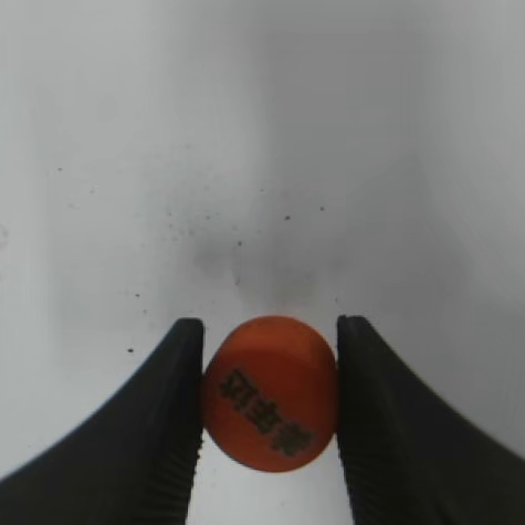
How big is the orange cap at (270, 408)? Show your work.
Actual size ≈ 2.9 cm
Edges: (270, 316), (270, 471)
Size in pixels = 471 - 316 = 155 px
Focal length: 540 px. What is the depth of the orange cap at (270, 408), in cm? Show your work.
Distance from the camera = focal length · actual size / size in pixels = 540 · 2.9 / 155 = 10.1 cm
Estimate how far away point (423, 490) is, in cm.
6.2
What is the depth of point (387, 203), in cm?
14.4
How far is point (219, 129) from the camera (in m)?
0.143
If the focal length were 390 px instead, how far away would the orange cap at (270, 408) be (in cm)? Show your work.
Distance from the camera = focal length · actual size / size in pixels = 390 · 2.9 / 155 = 7.3 cm
